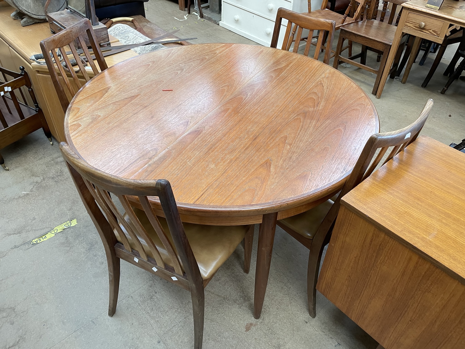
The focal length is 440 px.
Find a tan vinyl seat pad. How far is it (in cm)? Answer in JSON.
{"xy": [198, 240], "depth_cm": 164.3}
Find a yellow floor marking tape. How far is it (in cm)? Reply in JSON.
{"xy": [54, 231], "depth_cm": 226.0}
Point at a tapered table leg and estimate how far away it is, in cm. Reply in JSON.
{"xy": [263, 259], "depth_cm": 166.6}
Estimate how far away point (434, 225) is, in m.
1.36
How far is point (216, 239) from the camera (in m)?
1.65
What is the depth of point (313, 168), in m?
1.53
